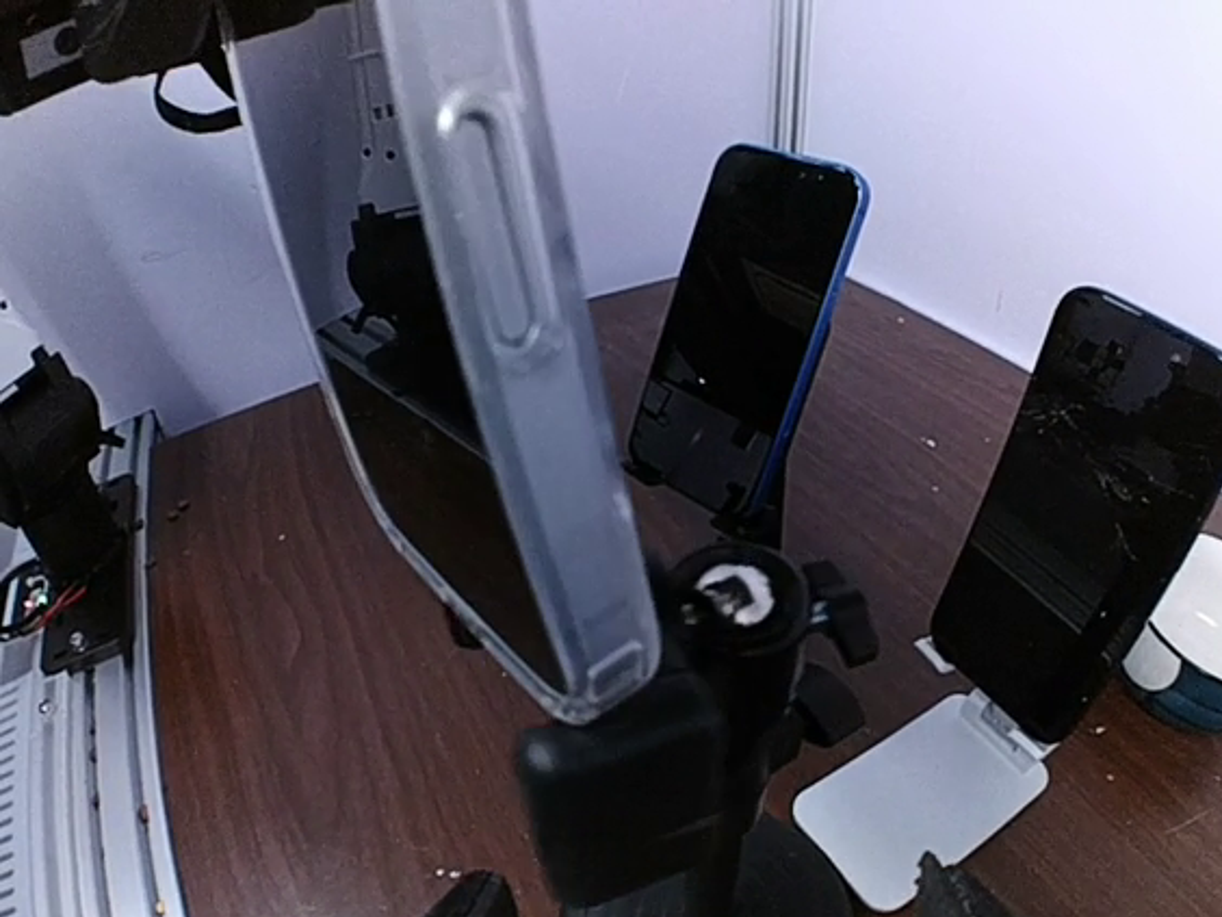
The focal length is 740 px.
Which is closer to where the photo was taken from, the bowl or the blue-edged phone located at <744, 337>?
The blue-edged phone.
What's the distance from my viewpoint to the white stand located at <950, 779>? No need to be exact.
Approx. 12 inches.
